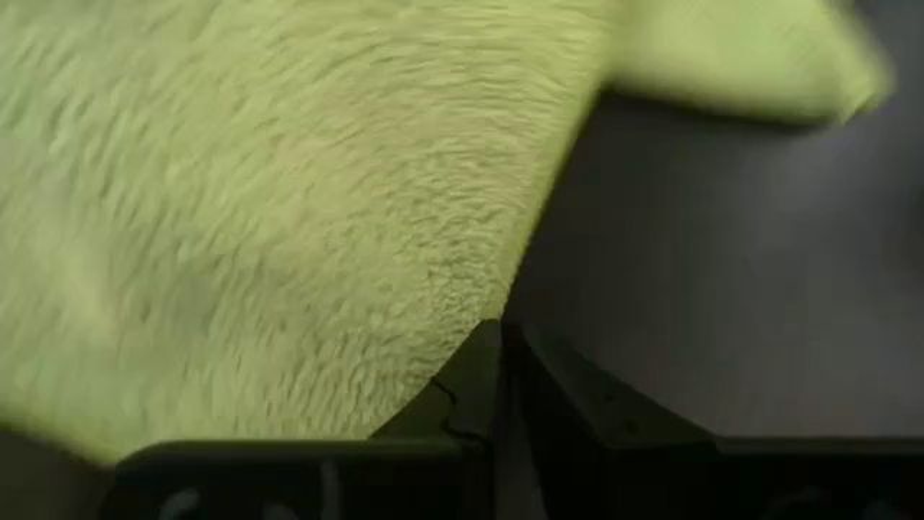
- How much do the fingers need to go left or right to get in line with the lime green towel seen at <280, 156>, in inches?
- 1.8 inches left
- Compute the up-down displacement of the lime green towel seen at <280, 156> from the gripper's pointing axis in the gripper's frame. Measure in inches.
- 1.7 inches up
